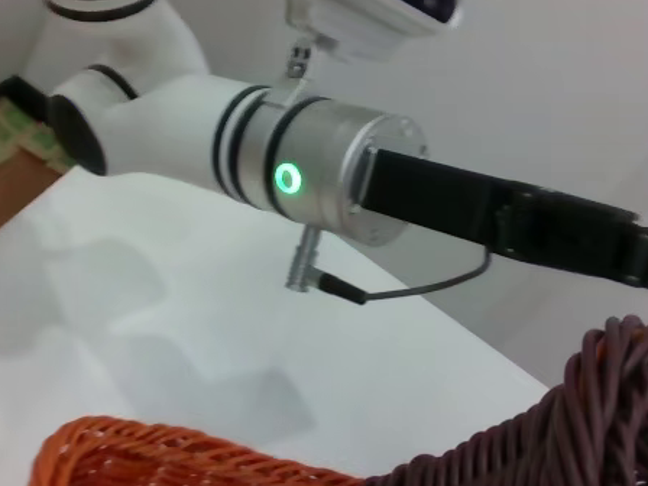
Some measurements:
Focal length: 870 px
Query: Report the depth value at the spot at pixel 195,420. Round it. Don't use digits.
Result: Fifty-four centimetres.
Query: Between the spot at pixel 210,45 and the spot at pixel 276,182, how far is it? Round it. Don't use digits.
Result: One hundred twenty-three centimetres.
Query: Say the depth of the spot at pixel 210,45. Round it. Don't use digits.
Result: One hundred fifty-nine centimetres.
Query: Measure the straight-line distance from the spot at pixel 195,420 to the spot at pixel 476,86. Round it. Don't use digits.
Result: One hundred seven centimetres.
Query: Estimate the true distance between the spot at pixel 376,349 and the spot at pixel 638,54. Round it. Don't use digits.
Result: Eighty-nine centimetres.
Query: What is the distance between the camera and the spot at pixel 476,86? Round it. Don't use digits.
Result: One hundred forty-eight centimetres.
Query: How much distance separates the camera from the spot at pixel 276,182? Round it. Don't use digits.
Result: Forty-two centimetres.
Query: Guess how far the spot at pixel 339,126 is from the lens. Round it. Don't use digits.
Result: Forty-one centimetres.
